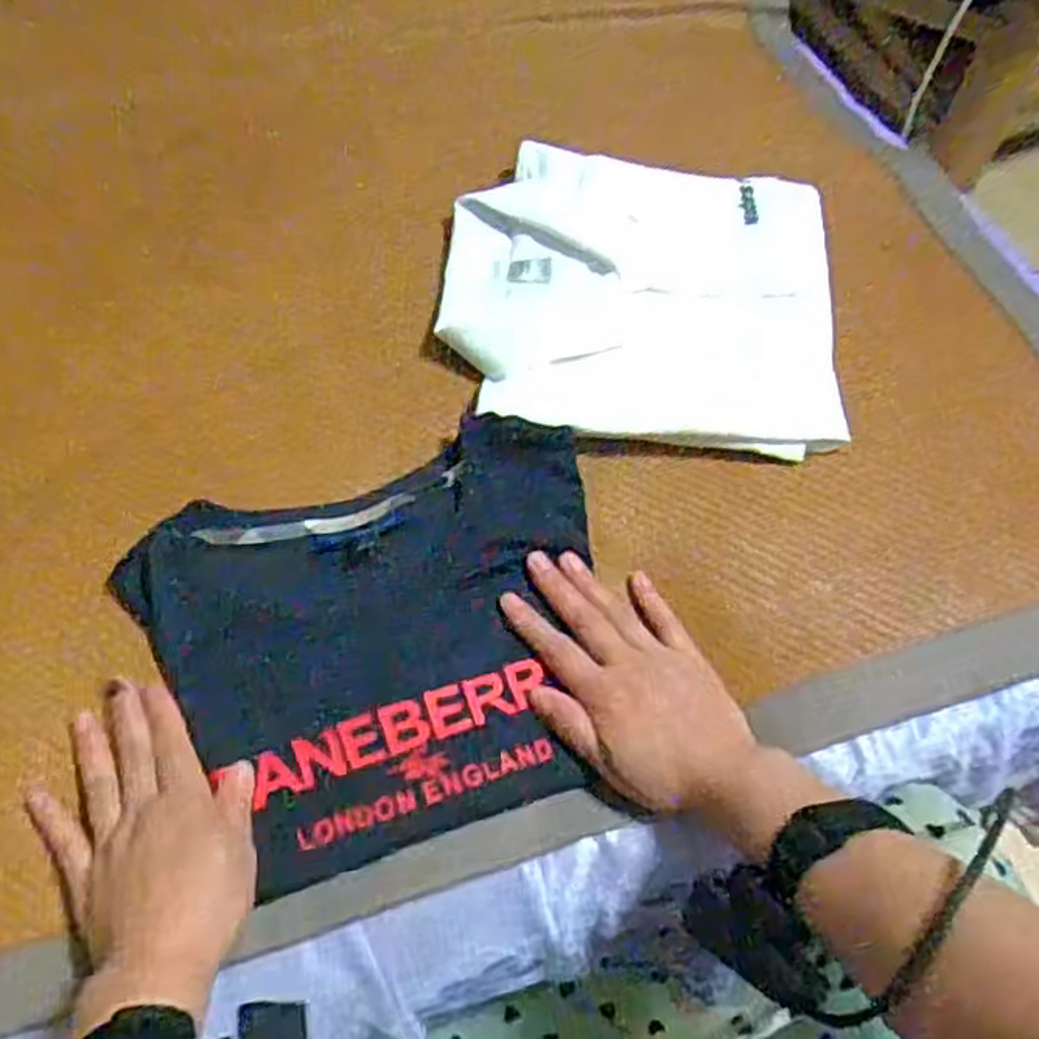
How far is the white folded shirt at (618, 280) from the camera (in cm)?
65.2
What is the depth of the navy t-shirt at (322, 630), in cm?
54.1
